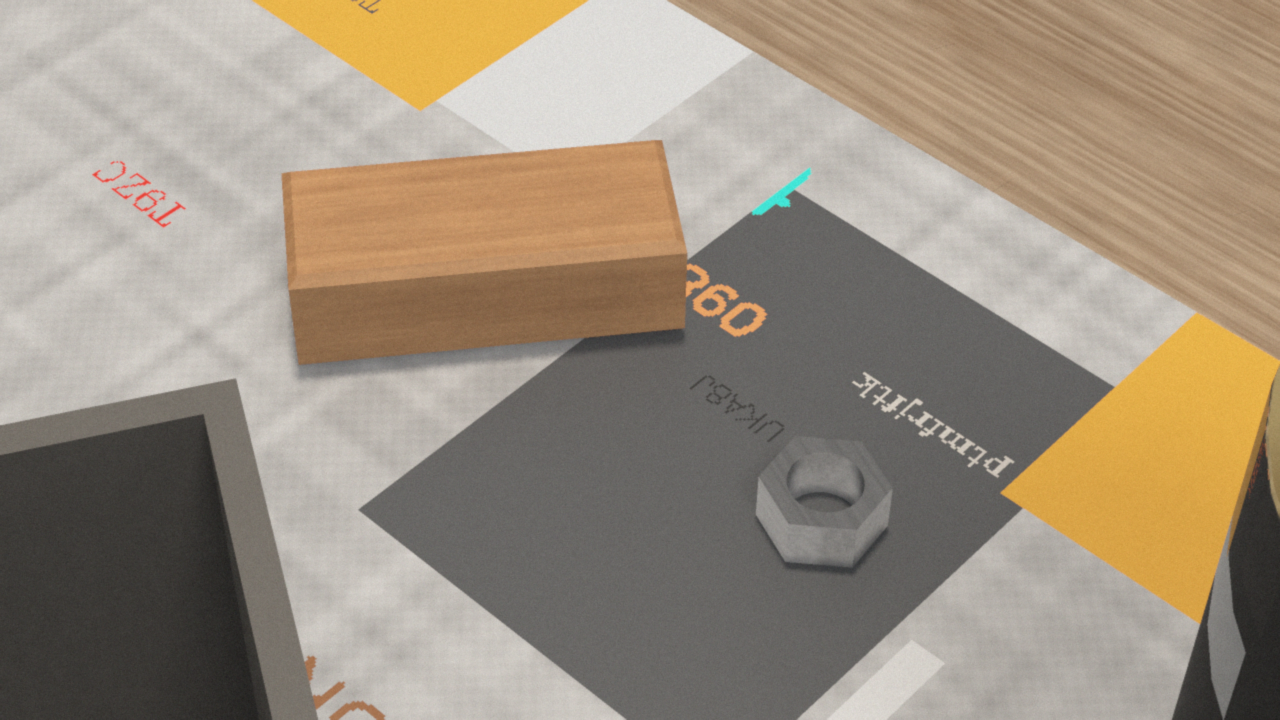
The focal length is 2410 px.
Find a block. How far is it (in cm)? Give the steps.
Pixel: (483, 251)
Edges: (287, 269), (682, 231)
Span in pixels = √((682 - 287)² + (269 - 231)²) = 397 px
Real span ≈ 5.7 cm
Depth = focal length × real span / span in pixels = 2410 × 5.7 / 397 = 34.6 cm
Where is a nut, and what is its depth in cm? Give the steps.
Pixel: (827, 475)
Edges: (757, 496), (889, 507)
Span in pixels = √((889 - 757)² + (507 - 496)²) = 132 px
Real span ≈ 1.8 cm
Depth = focal length × real span / span in pixels = 2410 × 1.8 / 132 = 32.9 cm
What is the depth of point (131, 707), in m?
0.28
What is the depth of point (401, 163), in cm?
36.1
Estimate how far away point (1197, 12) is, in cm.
191.0
